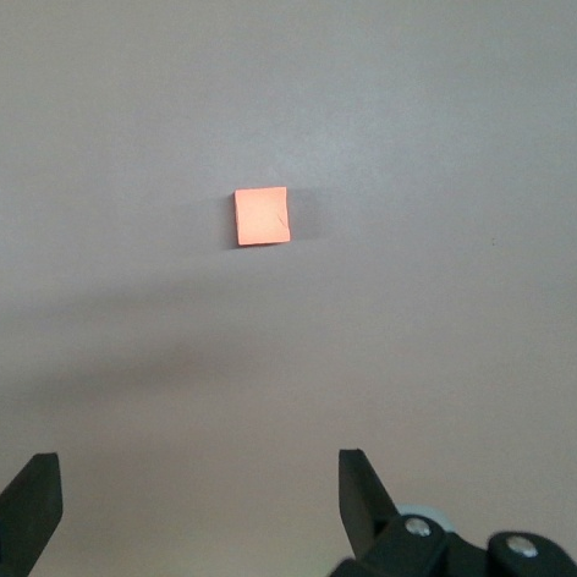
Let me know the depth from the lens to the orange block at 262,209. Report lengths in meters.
0.543
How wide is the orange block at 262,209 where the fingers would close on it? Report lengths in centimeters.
5.7
